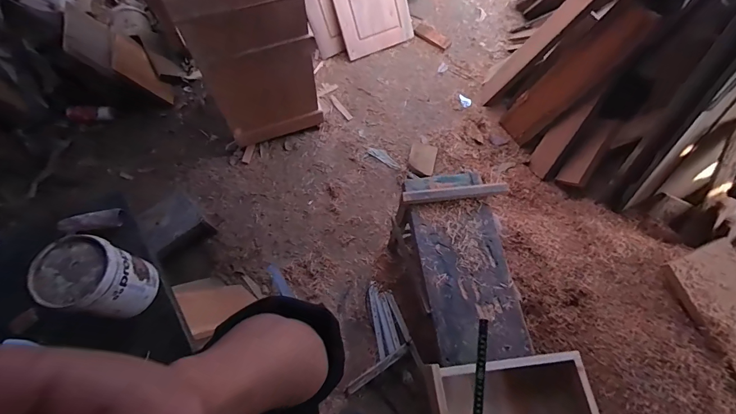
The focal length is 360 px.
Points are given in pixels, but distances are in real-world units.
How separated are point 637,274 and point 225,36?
1640mm

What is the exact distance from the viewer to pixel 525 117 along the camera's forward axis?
69.86 inches

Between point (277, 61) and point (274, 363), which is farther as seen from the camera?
point (277, 61)

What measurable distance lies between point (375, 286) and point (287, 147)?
859 mm

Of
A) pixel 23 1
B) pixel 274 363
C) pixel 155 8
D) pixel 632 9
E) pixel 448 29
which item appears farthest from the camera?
pixel 448 29

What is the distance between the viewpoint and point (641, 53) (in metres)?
1.397

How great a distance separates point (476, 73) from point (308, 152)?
1066 millimetres

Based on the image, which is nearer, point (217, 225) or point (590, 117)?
point (590, 117)

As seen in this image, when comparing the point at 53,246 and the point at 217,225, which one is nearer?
the point at 53,246

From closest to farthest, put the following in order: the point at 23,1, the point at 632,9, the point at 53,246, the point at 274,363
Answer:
the point at 274,363, the point at 53,246, the point at 632,9, the point at 23,1

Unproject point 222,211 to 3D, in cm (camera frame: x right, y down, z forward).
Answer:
(-71.0, 2.1, 176.7)

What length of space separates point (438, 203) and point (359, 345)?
72.1 cm

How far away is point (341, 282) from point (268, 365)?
141.2cm

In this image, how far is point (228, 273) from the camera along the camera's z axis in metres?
1.581

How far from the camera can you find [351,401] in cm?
141.6

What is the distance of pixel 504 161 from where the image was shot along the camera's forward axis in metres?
1.787

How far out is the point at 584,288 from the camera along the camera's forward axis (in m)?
1.268

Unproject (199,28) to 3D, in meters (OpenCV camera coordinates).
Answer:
(-0.537, -0.569, 1.157)

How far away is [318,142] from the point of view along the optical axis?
1.905 metres

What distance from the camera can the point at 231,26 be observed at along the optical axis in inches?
47.47

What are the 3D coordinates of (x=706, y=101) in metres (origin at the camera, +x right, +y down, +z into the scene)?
(0.972, -0.303, 1.042)

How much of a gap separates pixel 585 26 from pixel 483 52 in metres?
0.732

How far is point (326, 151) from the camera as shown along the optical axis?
1.877 m
